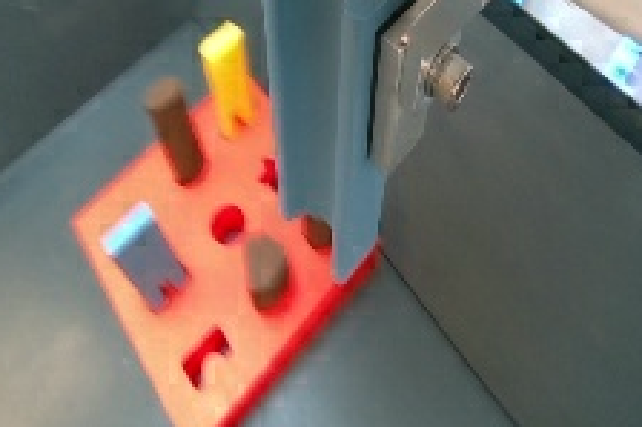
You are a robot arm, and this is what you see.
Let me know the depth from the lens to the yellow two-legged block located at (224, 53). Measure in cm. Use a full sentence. Along the camera's viewing axis, the yellow two-legged block located at (224, 53) is 42.8 centimeters out.
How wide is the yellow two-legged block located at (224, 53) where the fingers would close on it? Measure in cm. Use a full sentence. For the yellow two-legged block located at (224, 53), the width is 3.9 centimeters.
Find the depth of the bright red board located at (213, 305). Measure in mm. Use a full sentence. The camera is separated from the bright red board located at (213, 305) by 428 millimeters.
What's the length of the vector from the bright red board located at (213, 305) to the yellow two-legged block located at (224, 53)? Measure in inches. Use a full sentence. Measured in 3D, the distance from the bright red board located at (213, 305) to the yellow two-legged block located at (224, 53) is 7.2 inches.
